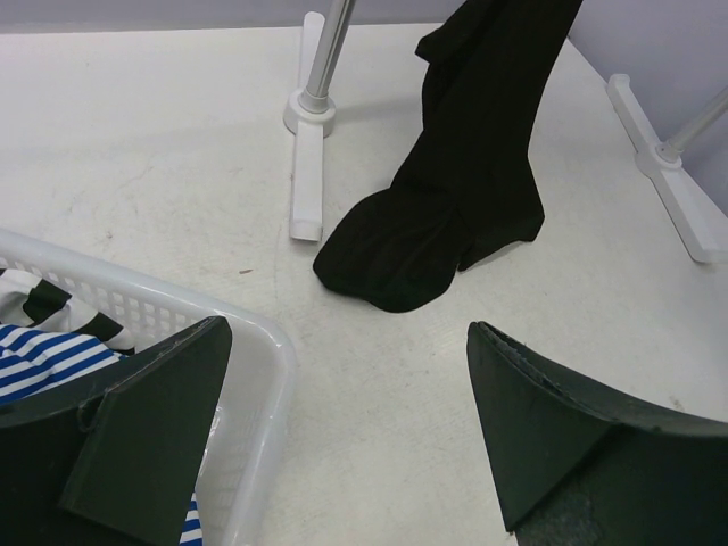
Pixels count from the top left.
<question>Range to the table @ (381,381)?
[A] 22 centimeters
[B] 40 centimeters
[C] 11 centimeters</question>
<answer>[B]</answer>
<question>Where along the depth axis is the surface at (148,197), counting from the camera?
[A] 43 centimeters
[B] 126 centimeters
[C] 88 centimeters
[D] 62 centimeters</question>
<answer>[A]</answer>
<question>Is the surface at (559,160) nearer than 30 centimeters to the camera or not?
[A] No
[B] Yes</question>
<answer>[A]</answer>
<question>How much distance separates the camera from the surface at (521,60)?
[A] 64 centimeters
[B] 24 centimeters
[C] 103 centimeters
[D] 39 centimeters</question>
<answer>[D]</answer>
